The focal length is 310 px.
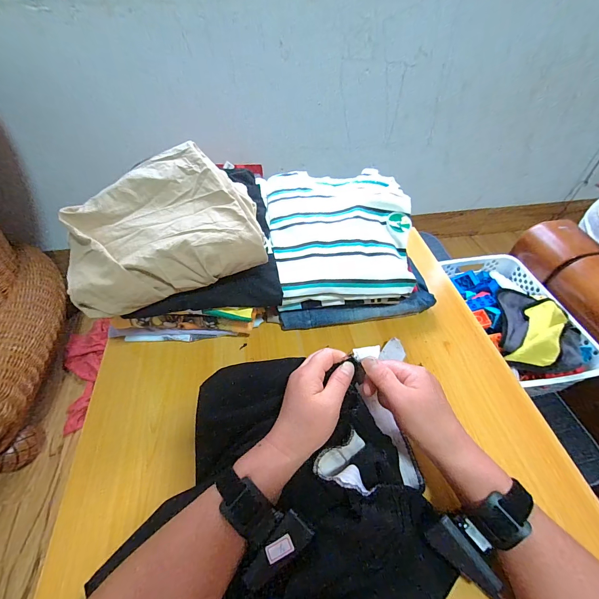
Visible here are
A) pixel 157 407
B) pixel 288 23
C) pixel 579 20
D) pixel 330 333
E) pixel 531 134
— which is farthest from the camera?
pixel 531 134

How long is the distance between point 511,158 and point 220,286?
4.733 ft

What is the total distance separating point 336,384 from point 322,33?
962 millimetres

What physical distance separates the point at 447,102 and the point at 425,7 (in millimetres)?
297

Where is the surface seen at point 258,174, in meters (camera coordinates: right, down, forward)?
(-0.129, -0.392, 0.973)

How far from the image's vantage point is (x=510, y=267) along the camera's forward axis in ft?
2.38

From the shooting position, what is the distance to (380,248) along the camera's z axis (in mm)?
451

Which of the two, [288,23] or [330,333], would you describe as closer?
[330,333]

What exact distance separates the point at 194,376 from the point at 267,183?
14.10 inches

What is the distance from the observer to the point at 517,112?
3.789 feet

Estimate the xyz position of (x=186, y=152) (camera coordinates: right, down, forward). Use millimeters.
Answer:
(-161, -209, 441)

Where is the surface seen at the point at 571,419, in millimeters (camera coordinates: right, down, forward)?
(521, 231, 595)

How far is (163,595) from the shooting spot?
9.45 inches

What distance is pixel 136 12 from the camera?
2.528 feet

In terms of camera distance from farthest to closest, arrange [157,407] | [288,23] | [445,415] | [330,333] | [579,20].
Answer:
1. [579,20]
2. [288,23]
3. [330,333]
4. [157,407]
5. [445,415]

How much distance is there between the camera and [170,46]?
83.1 cm

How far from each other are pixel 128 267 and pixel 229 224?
0.406ft

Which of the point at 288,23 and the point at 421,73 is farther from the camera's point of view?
the point at 421,73

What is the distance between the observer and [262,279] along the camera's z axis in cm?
44.0

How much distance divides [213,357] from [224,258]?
17.9cm

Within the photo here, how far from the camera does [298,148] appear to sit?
1.06m

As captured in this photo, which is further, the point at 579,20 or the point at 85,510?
the point at 579,20

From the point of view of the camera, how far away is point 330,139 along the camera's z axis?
1065 mm
